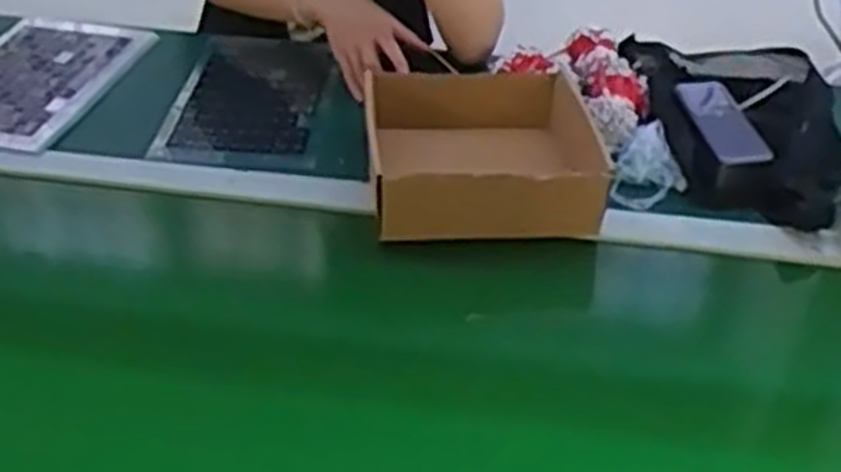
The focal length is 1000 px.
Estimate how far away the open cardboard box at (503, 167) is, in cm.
96.1
